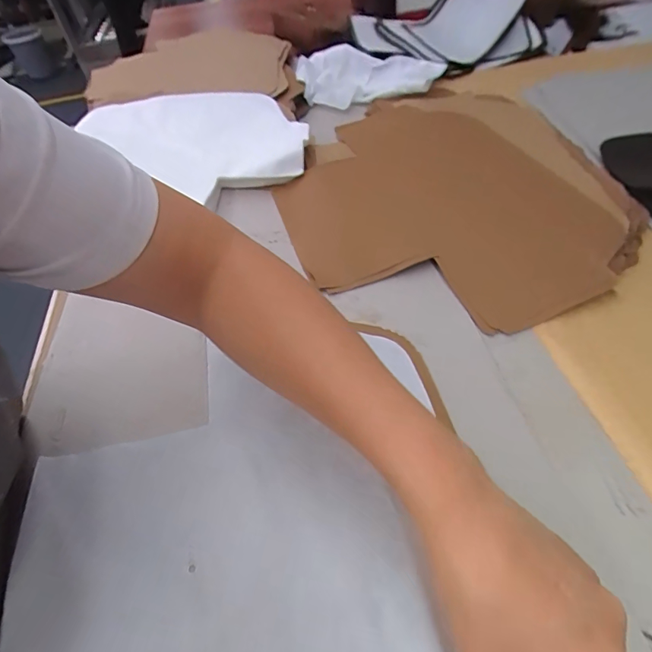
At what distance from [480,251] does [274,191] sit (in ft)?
1.11

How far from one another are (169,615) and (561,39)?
3.101 ft

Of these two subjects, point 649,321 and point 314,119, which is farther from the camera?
point 314,119

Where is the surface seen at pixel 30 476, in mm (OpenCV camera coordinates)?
(-221, 113, 323)

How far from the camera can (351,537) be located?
28.7cm

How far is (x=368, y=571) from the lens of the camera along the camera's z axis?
0.895ft

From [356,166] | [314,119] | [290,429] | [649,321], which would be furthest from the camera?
[314,119]

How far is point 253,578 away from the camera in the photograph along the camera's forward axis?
0.28 m

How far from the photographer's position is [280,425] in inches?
13.43

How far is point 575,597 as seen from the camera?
18.2cm

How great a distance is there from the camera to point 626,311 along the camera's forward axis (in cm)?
39.4

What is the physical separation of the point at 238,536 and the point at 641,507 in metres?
0.28

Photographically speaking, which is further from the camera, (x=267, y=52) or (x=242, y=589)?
(x=267, y=52)

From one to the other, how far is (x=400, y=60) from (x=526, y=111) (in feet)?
0.74

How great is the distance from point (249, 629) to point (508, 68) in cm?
86.2

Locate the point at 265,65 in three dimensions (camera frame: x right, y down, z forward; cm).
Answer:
(-11.4, -49.1, 81.1)

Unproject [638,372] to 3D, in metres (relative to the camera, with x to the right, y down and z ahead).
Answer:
(0.256, 0.038, 0.352)

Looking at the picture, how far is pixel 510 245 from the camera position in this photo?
0.65 m

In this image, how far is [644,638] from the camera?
0.809 feet

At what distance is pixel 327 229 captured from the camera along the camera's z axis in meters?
0.60

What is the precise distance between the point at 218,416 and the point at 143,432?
6.3cm

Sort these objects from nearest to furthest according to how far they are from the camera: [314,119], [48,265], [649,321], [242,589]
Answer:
1. [48,265]
2. [242,589]
3. [649,321]
4. [314,119]
